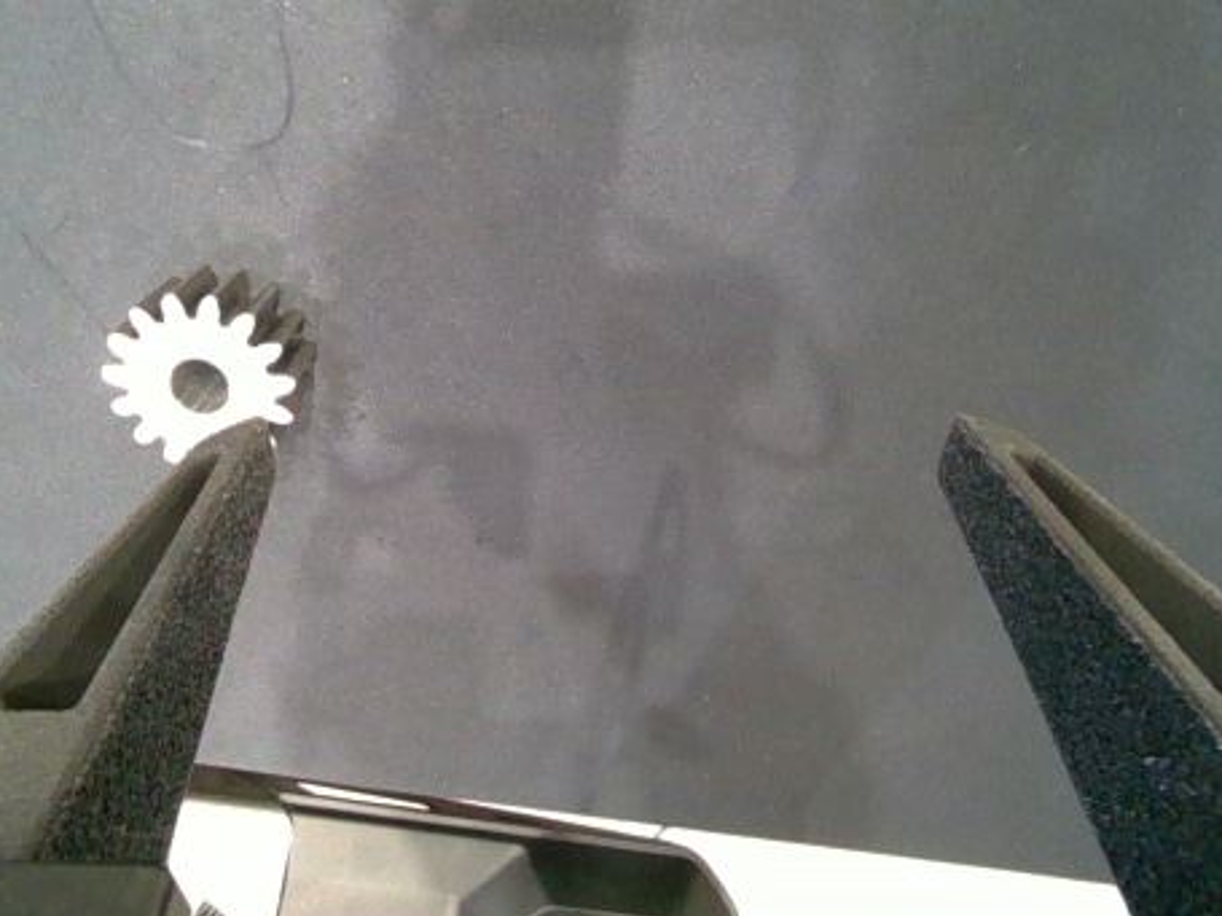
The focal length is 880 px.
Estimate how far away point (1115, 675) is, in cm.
8.7
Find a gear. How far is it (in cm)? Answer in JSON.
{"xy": [183, 339], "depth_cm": 22.4}
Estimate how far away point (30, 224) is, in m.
0.24
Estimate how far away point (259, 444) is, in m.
0.12
